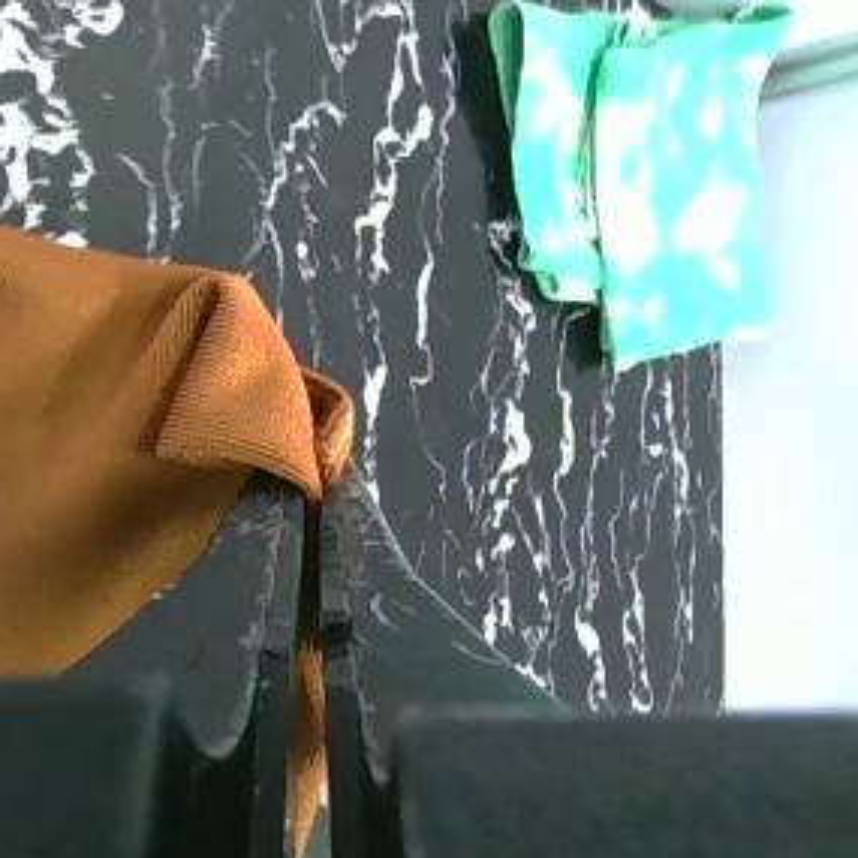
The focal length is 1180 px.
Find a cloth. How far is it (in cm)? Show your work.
Position in the image: (627, 109)
Opposite edges: (630, 365), (638, 13)
Size in the image = √((638 − 630)² + (365 − 13)²) = 352 px
True size ≈ 24.2 cm
Distance from the camera = focal length × true size / size in the image = 1180 × 24.2 / 352 = 81.1 cm
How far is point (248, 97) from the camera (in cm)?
57.3
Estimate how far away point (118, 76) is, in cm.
51.8
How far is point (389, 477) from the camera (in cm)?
61.8
